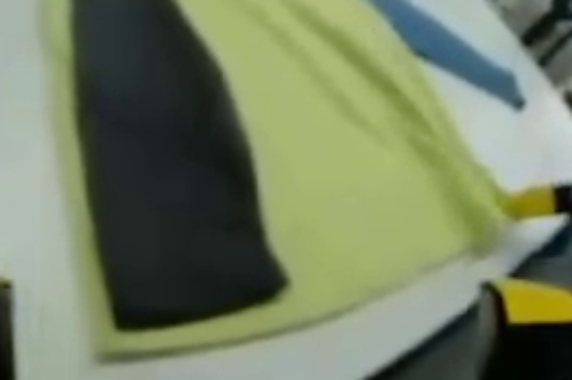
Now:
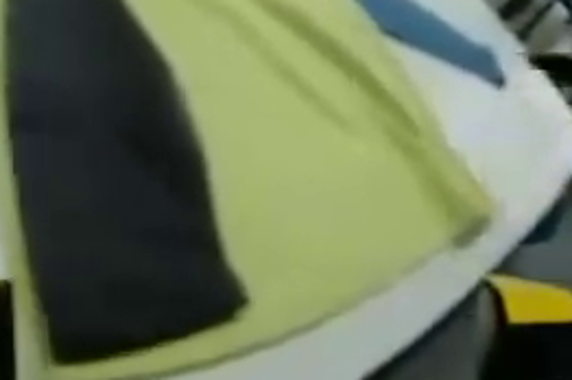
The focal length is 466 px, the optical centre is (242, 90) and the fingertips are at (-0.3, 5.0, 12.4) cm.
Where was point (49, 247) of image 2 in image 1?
[112, 227]
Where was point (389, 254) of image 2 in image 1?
[414, 255]
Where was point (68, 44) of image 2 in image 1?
[130, 45]
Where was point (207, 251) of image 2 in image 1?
[253, 239]
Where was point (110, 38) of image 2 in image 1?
[167, 41]
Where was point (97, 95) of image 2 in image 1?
[155, 93]
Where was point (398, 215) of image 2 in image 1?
[422, 222]
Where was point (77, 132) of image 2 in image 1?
[137, 127]
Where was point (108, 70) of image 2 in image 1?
[165, 71]
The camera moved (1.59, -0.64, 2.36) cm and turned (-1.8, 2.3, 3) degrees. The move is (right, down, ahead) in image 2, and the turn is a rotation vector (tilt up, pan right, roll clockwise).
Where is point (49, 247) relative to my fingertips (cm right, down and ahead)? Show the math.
Match in image 1: (112, 227)
Lens distortion: too large to triangulate
Depth by eye ≈ 16.4 cm
Right of the camera ≈ -7.6 cm
Down from the camera ≈ 6.2 cm
Offset = (right, down, depth) - fingertips = (-7.6, 6.2, 16.4) - (-0.3, 5.0, 12.4) = (-7.3, 1.2, 4.0) cm
Between the fingers? no
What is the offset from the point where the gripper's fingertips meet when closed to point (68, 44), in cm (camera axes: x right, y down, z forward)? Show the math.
Match in image 1: (130, 45)
Lens distortion: too large to triangulate
Depth by eye ≈ 23.3 cm
Right of the camera ≈ -9.2 cm
Down from the camera ≈ -2.4 cm
Offset = (right, down, depth) - fingertips = (-9.2, -2.4, 23.3) - (-0.3, 5.0, 12.4) = (-8.9, -7.4, 10.9) cm
Between the fingers? no
